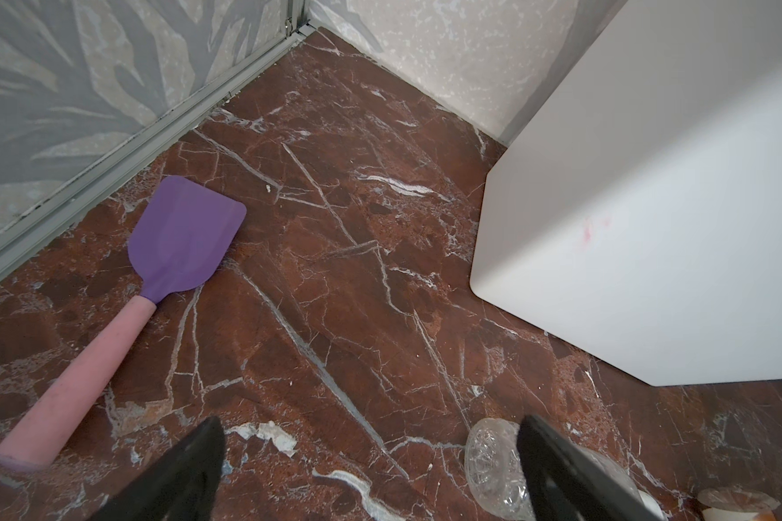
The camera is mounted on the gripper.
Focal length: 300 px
Before approaching the pink handle seen at 29,449, how far must I move horizontally and vertically to be lined up? -> left by 183 mm, down by 67 mm
Before approaching the spatula seen at 188,224, how far must I move horizontally and vertically to be lined up? -> left by 150 mm, up by 4 mm
How far forward is the pink handle seen at 29,449, measured from the fingertips along where the gripper points? -> 43 mm
In the approach direction, what's the distance between the fingertips and the spatula seen at 188,224? -> 178 mm
